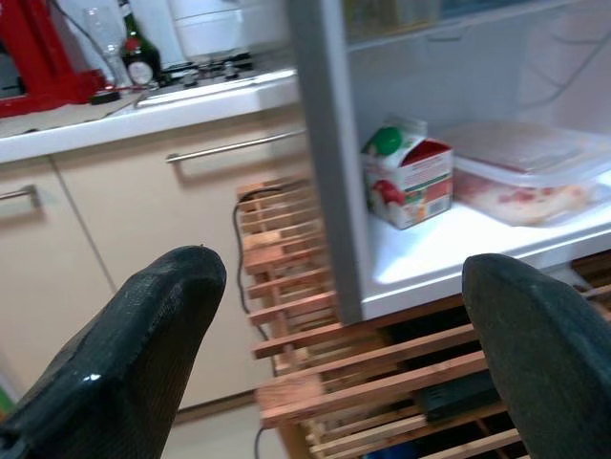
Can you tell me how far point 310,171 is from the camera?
30.1cm

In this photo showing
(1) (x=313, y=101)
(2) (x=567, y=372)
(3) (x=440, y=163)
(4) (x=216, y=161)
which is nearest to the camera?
(2) (x=567, y=372)

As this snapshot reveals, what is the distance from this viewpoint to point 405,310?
367 mm

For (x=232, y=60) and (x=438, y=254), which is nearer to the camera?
(x=438, y=254)

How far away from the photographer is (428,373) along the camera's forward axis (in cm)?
31.0

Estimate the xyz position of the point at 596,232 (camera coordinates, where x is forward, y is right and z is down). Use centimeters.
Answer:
(37.6, 27.6, 0.4)

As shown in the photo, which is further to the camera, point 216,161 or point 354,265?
point 216,161

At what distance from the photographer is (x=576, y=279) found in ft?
1.195

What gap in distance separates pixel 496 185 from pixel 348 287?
190mm

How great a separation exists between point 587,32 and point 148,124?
633mm

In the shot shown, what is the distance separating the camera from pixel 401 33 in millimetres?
353

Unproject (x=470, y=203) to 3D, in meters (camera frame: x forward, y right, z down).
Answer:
(0.435, 0.178, -0.028)

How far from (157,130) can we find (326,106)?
19.13 inches

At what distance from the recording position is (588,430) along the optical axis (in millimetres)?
60

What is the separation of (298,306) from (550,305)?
345mm

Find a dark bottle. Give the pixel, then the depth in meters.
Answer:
(140, 59), 0.928 meters

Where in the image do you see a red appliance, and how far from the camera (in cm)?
[33, 57], 86.0 cm

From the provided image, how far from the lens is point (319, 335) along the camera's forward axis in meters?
0.364

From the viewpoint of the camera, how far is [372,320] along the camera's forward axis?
0.366 metres
